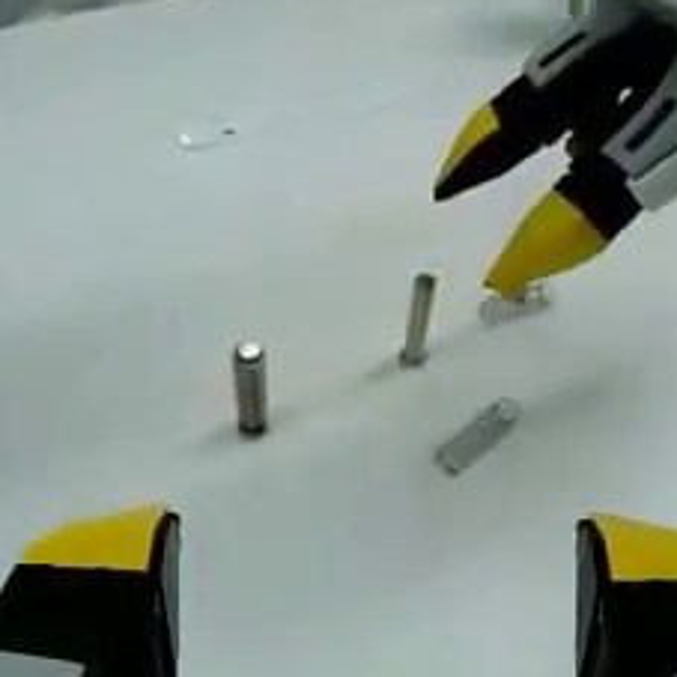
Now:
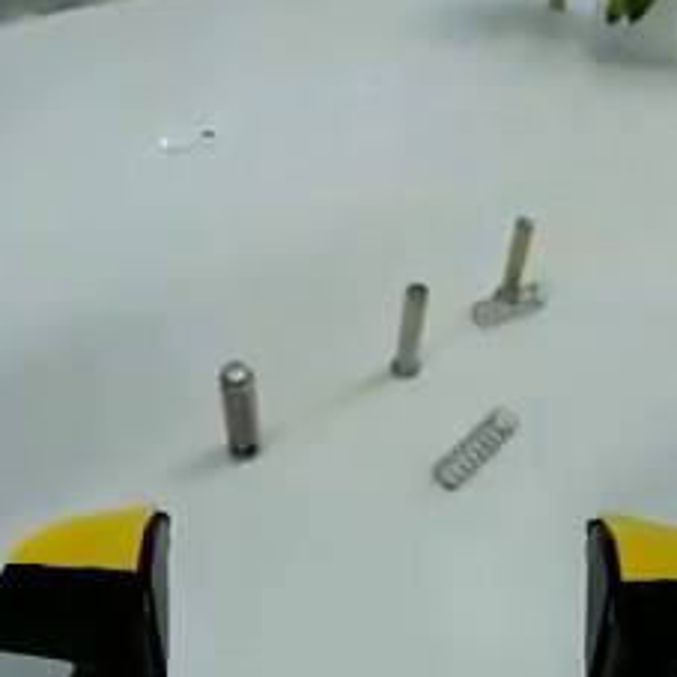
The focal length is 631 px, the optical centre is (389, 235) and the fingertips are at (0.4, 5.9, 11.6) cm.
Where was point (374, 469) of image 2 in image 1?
[380, 456]
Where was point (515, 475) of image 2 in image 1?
[517, 466]
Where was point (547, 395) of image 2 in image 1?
[551, 389]
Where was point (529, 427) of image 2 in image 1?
[532, 420]
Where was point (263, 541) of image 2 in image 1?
[273, 525]
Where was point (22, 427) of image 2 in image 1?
[38, 405]
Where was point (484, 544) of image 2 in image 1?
[487, 535]
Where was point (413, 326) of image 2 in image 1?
[420, 317]
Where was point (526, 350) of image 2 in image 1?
[532, 345]
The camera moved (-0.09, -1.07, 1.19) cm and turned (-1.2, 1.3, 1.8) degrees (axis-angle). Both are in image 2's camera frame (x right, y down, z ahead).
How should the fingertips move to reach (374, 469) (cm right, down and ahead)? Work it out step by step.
Same point in image 1: (380, 456)
Lens distortion: too large to triangulate
Estimated depth ~ 29.1 cm
Right of the camera ~ -0.7 cm
Down from the camera ~ 11.4 cm
Offset = (right, down, depth) - fingertips = (-0.7, 11.4, 29.1) - (0.4, 5.9, 11.6) = (-1.1, 5.5, 17.5) cm
Is that point where the fingertips would close? no
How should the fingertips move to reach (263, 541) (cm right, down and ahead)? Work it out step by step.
Same point in image 1: (273, 525)
Lens distortion: too large to triangulate
Estimated depth ~ 25.3 cm
Right of the camera ~ -5.6 cm
Down from the camera ~ 13.6 cm
Offset = (right, down, depth) - fingertips = (-5.6, 13.6, 25.3) - (0.4, 5.9, 11.6) = (-6.0, 7.7, 13.7) cm
Is that point where the fingertips would close? no
